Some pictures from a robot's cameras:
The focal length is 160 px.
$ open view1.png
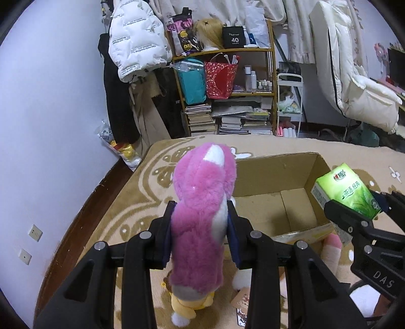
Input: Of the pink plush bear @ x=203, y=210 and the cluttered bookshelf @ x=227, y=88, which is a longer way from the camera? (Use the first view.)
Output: The cluttered bookshelf, I'd say.
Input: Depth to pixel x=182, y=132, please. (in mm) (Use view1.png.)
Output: I'd say 1265 mm.
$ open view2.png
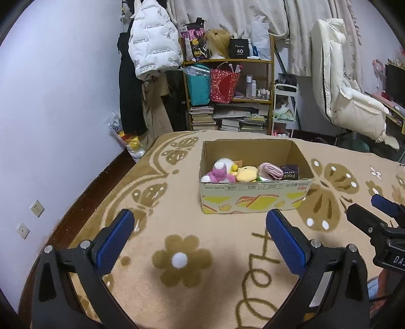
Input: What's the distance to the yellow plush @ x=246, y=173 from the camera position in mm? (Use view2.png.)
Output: That's 337 mm.
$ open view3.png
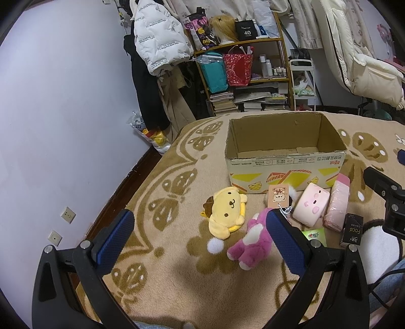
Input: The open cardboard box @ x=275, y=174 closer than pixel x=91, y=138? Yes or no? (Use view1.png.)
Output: yes
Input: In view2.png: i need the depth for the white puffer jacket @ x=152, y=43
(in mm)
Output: I'd estimate 698 mm.
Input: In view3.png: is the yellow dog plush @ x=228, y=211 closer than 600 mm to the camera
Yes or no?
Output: yes
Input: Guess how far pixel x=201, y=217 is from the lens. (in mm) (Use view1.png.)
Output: Around 88 mm.
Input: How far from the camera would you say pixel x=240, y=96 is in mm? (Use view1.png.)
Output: Its depth is about 1026 mm.
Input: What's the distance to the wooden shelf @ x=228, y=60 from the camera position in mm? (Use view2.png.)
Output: Roughly 940 mm from the viewpoint.
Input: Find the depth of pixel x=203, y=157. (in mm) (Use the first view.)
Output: Maybe 95 mm.
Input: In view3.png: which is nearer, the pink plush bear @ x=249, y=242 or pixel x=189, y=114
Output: Should be the pink plush bear @ x=249, y=242.
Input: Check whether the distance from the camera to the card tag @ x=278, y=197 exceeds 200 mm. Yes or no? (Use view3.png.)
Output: yes
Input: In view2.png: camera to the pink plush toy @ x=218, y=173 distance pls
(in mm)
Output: Around 303 mm.
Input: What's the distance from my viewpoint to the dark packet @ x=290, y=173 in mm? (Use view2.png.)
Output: That's 309 mm.
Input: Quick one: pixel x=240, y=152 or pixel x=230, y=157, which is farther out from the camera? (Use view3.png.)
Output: pixel x=240, y=152
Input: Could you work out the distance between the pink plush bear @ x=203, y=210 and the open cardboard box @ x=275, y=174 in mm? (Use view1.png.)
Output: Straight line: 246 mm.
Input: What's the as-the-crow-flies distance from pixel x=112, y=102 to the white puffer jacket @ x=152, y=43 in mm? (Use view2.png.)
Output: Approximately 610 mm.
